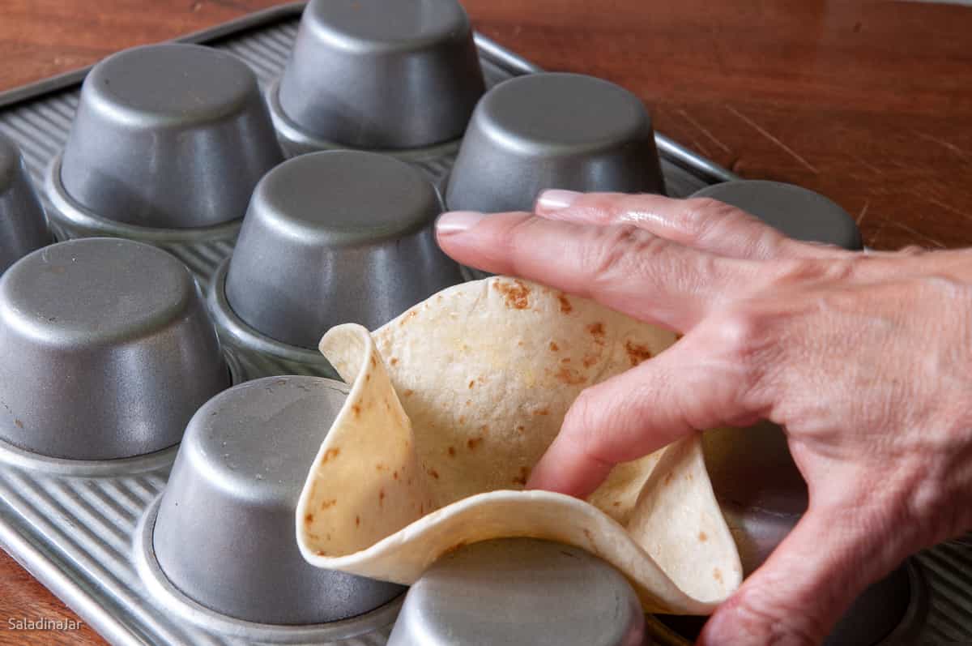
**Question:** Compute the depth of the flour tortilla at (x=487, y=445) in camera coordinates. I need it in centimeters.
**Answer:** 60.0 centimeters

